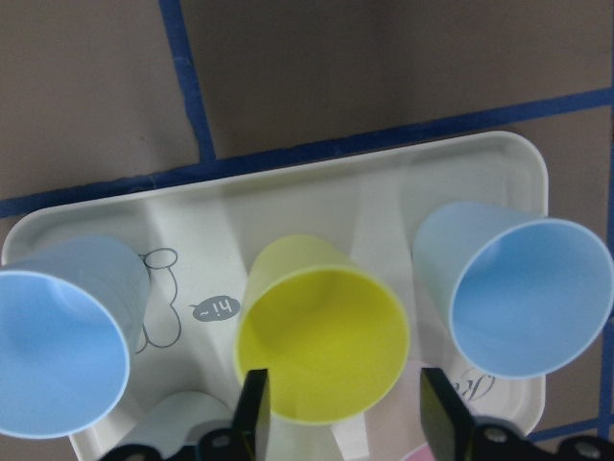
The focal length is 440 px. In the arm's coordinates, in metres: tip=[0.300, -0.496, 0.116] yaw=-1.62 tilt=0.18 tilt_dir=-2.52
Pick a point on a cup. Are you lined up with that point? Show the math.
Cup: pixel (64, 381)
Spot straight below the gripper: (314, 294)
Offset right in the picture ≈ -0.121 m
Offset up in the picture ≈ -0.020 m
Picture right, in the arm's axes = (cos(yaw), sin(yaw)) = (cos(-1.62), sin(-1.62)) = (-0.049, -0.999)
Picture up, in the arm's axes = (-sin(yaw), cos(yaw)) = (0.999, -0.049)
Move = offset right × picture right + offset up × picture up = -0.121 × (-0.049, -0.999) + (-0.020) × (0.999, -0.049) = (-0.014, 0.122) m
New position = tip + move = (0.300, -0.496) + (-0.014, 0.122) = (0.286, -0.374) m
Length of the move = √((-0.014)² + 0.122²) = 0.123 m
Lined up (within 0.02 m)? 0.123 ≥ 0.02, so no
